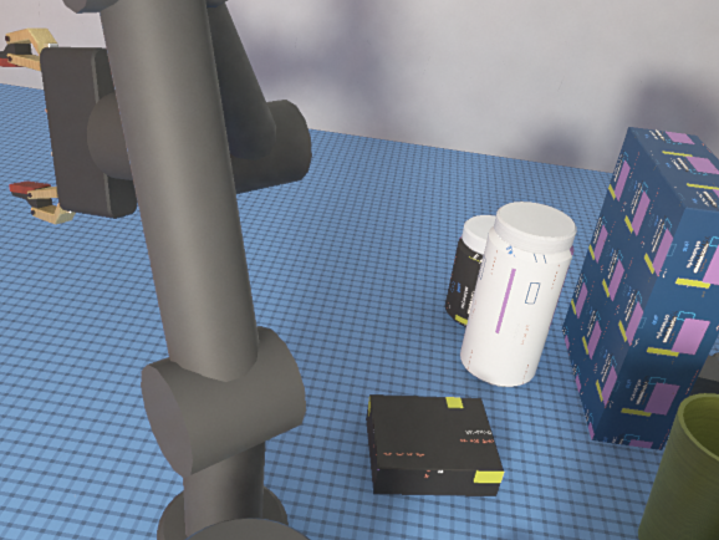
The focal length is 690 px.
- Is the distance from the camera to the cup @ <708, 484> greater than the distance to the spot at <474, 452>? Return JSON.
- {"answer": false}
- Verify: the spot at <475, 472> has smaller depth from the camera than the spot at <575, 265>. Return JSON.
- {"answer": true}
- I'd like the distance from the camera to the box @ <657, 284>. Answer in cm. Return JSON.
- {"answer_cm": 46.7}
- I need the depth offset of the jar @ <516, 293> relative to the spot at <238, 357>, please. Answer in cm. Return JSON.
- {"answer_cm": 20.7}
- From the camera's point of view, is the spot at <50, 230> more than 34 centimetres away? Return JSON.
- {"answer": true}
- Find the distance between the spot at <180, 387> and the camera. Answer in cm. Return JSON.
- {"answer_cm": 31.7}
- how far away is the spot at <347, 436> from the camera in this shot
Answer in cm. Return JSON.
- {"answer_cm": 52.3}
